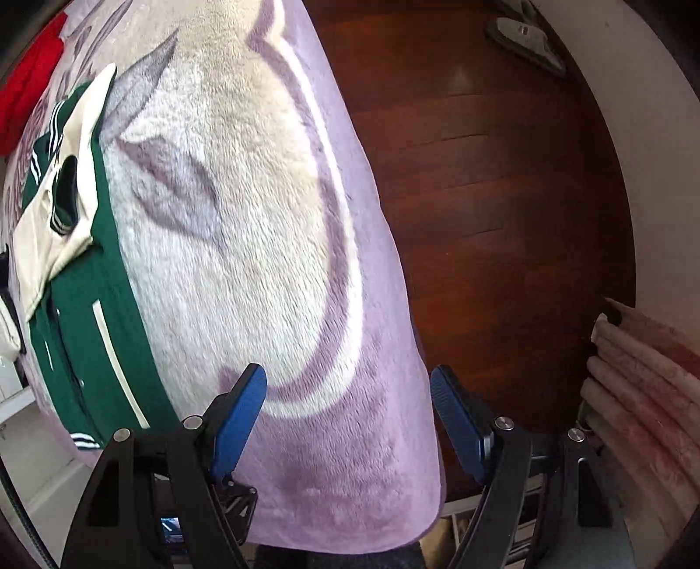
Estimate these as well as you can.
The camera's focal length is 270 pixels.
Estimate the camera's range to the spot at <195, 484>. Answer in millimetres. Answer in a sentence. The spot at <195, 484> appears at a camera distance of 46 millimetres.
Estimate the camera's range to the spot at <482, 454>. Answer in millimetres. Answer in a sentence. The spot at <482, 454> appears at a camera distance of 64 millimetres.
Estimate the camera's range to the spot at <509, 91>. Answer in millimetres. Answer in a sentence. The spot at <509, 91> appears at a camera distance of 413 millimetres.
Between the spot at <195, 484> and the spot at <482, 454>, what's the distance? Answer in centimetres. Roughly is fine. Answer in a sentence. Measured point to point, the spot at <195, 484> and the spot at <482, 454> are 8 centimetres apart.
